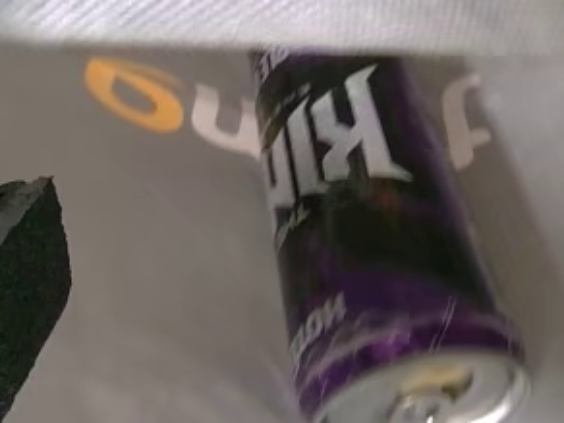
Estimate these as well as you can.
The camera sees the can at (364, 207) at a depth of 7.7 in.
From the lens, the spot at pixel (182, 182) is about 10.6 in away.
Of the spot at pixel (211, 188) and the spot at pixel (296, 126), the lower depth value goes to the spot at pixel (296, 126).
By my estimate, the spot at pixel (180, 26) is 4.2 in from the camera.
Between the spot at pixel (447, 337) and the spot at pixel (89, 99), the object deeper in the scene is the spot at pixel (89, 99).
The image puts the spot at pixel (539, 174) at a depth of 11.1 in.
